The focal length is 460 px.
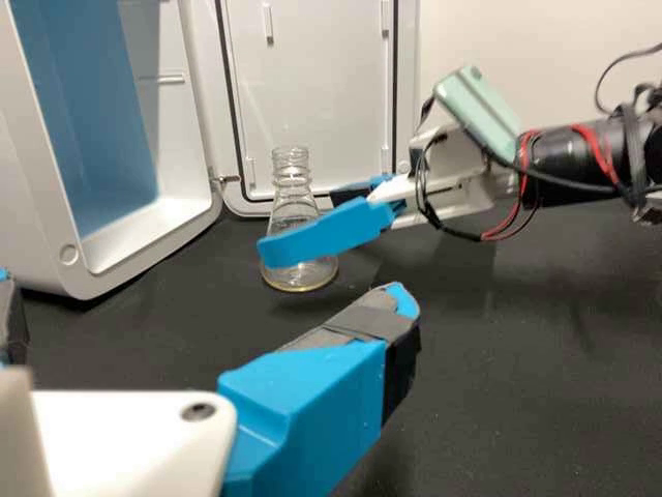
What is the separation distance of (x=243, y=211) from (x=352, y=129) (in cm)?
18.4

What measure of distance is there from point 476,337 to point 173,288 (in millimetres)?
297

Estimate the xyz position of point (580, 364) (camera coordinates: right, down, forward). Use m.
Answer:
(0.183, 0.083, 0.340)

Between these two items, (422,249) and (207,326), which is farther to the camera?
(422,249)

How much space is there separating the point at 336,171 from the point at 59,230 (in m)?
0.341

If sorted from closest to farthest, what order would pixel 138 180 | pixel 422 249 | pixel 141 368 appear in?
pixel 141 368 → pixel 422 249 → pixel 138 180

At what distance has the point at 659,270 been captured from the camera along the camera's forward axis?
458mm

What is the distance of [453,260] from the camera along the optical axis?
50.0cm

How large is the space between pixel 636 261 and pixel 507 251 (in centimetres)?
12.2

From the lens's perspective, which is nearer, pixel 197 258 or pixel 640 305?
pixel 640 305

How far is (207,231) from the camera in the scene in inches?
24.14

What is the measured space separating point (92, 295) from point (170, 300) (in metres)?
0.074

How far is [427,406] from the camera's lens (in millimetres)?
309

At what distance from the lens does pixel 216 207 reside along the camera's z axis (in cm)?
63.1

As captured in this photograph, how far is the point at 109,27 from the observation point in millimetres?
577

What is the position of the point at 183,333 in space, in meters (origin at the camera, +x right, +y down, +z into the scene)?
(-0.125, 0.072, 0.400)

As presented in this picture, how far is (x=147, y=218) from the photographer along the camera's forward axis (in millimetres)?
592

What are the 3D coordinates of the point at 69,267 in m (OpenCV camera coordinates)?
(-0.238, 0.016, 0.432)

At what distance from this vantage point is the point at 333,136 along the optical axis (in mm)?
615

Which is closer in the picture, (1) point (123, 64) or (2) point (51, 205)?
(2) point (51, 205)

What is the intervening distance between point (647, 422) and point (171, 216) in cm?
51.9

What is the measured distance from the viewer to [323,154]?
0.623 meters

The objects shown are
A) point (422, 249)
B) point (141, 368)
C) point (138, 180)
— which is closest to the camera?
point (141, 368)
